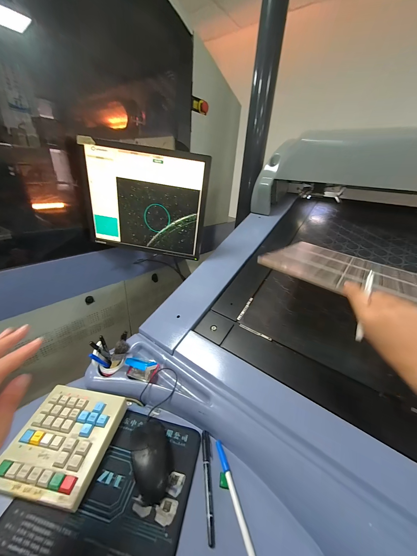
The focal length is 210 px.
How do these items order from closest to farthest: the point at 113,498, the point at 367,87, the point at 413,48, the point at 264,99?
the point at 113,498 < the point at 264,99 < the point at 413,48 < the point at 367,87

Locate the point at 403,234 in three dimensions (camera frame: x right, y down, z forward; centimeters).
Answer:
(60.0, -13.3, 64.3)

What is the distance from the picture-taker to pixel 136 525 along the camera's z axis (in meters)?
0.303

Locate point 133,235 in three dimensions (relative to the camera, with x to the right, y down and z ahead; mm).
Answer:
(-251, -143, 697)

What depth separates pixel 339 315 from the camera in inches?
18.48

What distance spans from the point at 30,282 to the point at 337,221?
1.040m

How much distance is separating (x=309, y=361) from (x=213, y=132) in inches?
43.10

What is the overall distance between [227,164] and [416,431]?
124.8 centimetres

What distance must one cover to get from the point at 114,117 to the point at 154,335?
6.469 feet

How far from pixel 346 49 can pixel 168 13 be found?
1.298 m

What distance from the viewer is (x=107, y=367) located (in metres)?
0.481

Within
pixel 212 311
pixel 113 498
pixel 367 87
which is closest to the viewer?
pixel 113 498

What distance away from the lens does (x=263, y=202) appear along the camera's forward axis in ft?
2.627

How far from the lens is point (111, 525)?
0.990 ft

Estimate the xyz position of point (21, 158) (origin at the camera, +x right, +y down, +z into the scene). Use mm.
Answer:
(-1168, -748, 1308)

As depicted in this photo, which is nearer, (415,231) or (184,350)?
(184,350)

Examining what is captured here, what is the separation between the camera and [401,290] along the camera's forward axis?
41.2cm

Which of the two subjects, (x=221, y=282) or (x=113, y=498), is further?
(x=221, y=282)

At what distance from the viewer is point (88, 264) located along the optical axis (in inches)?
30.40

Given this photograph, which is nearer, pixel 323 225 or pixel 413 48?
pixel 323 225

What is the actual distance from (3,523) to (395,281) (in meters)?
0.795

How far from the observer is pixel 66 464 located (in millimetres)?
339

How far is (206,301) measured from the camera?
1.896 feet
